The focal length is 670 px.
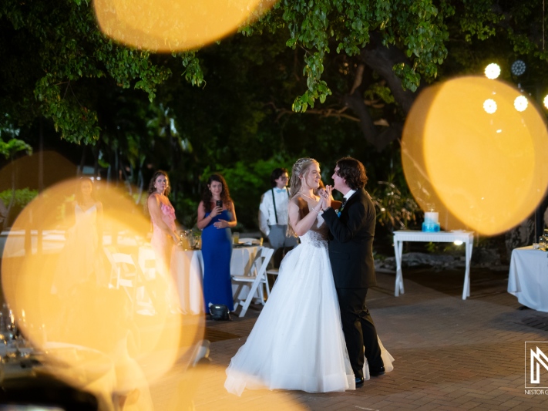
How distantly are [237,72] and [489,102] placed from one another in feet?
24.2

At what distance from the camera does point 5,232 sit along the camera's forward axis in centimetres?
2660

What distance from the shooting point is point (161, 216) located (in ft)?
31.9

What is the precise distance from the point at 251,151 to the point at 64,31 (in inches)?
523

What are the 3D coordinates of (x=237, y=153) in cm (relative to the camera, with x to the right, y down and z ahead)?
(-174, -243, 3148)

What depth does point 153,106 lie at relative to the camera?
3030 centimetres

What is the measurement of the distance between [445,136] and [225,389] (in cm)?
1486

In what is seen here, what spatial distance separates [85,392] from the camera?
3.14 metres

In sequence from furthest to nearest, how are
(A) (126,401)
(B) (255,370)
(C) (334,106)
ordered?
(C) (334,106) > (B) (255,370) > (A) (126,401)

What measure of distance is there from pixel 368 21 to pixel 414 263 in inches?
397

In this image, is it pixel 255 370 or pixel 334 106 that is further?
pixel 334 106

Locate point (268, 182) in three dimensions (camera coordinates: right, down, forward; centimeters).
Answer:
(-24, -104, 2989)

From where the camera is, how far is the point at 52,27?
9418 mm

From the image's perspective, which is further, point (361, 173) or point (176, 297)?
point (176, 297)

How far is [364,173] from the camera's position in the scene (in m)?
6.41

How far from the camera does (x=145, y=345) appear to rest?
8.27 m

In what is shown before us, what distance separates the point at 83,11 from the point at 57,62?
0.82 metres

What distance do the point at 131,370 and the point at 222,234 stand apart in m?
6.23

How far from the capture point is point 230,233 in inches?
390

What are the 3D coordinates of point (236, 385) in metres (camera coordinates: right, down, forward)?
(-0.34, 1.62, 6.02)

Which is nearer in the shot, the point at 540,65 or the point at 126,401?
the point at 126,401

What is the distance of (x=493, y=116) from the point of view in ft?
54.0

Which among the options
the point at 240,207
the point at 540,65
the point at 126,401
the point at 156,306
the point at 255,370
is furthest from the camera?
the point at 240,207
